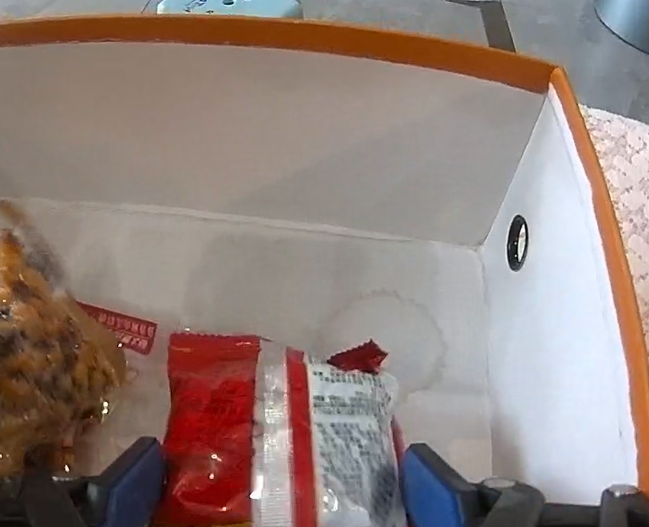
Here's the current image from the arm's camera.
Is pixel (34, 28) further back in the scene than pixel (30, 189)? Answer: No.
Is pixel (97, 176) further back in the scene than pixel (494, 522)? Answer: Yes.
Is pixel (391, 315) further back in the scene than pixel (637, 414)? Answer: Yes.
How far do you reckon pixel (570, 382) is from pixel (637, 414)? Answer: Approximately 4.3 cm.
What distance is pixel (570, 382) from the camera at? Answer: Somewhere near 16.4 cm.
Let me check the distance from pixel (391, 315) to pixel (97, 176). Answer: Estimated: 15.5 cm.
